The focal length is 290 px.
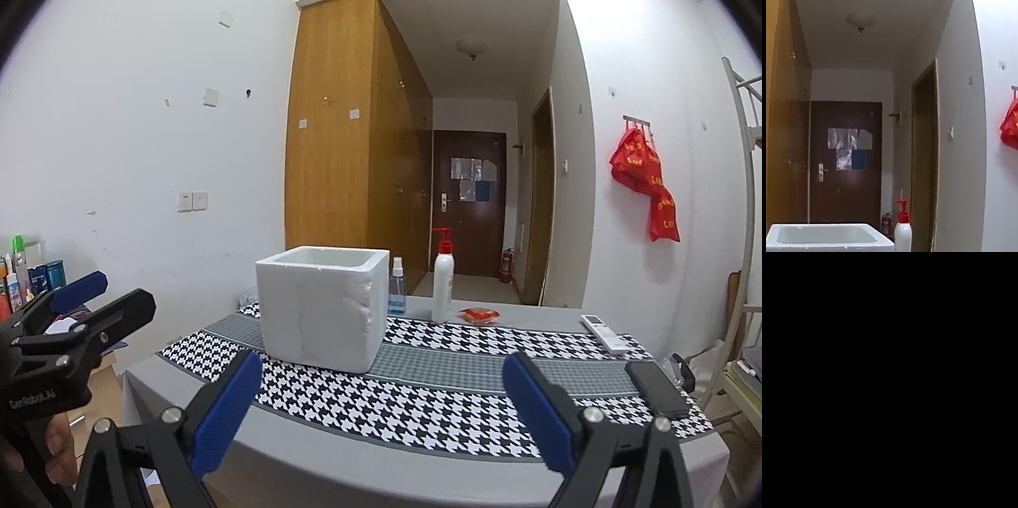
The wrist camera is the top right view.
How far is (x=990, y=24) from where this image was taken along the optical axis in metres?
1.83

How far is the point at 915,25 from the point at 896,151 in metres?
1.75

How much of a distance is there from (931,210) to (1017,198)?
4.911 ft

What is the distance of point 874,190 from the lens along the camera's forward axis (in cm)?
409.8

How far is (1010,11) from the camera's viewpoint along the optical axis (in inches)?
74.79

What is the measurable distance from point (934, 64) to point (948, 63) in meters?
0.30

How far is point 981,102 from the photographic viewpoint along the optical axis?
1763 millimetres

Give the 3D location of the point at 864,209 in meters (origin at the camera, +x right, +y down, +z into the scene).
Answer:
(-0.383, 1.195, 4.021)

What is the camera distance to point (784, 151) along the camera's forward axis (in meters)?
2.07

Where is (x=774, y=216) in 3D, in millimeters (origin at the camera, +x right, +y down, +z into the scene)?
(-739, 550, 1644)

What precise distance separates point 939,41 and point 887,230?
2.61 meters

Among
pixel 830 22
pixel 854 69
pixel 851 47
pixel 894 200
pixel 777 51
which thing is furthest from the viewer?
pixel 854 69

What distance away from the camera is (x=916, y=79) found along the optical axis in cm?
318.3

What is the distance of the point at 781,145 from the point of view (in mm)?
1942

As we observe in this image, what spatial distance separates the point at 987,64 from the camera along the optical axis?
5.797ft

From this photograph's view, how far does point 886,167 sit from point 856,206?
2.318 feet

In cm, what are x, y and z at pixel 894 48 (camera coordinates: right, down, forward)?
(5.6, -100.0, 364.0)

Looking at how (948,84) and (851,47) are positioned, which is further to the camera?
(851,47)

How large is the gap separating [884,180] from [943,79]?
2.15 metres

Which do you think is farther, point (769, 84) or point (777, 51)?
point (777, 51)

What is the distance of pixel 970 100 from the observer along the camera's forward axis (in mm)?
1923

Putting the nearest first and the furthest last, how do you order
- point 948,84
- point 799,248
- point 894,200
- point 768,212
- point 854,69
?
1. point 799,248
2. point 768,212
3. point 948,84
4. point 894,200
5. point 854,69

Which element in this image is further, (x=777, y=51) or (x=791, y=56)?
(x=791, y=56)
